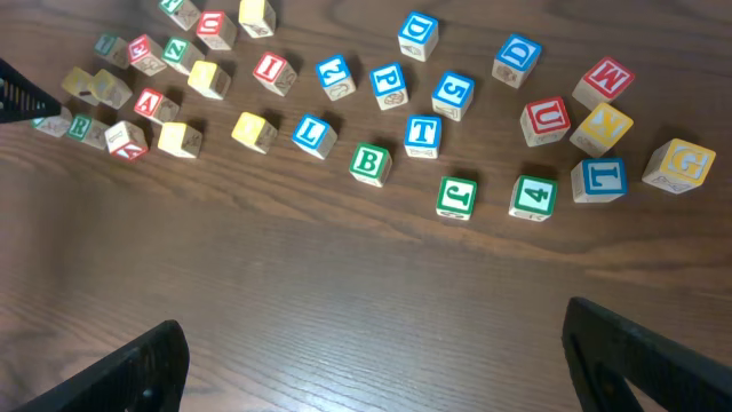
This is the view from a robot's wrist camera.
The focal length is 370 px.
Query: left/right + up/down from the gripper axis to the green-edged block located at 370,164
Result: Aligning the claw with the green-edged block located at 370,164 in the gripper's own frame takes 0.5 cm right and 3.8 cm down.
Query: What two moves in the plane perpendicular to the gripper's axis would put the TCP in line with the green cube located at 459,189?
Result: In the gripper frame, pointing the fingers straight at the green cube located at 459,189 calls for a shift of 8.2 cm right and 5.0 cm down.
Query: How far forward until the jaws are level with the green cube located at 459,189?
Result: Along the gripper's pointing direction, the green cube located at 459,189 lies ahead of the fingertips by 22.6 cm.
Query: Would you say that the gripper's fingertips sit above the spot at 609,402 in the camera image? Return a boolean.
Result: True.
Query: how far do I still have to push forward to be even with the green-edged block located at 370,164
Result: Projected onto the approach axis, the distance from the fingertips to the green-edged block located at 370,164 comes to 25.5 cm.
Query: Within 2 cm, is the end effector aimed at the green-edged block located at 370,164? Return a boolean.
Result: false
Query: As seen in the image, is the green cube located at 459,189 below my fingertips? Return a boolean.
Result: False.
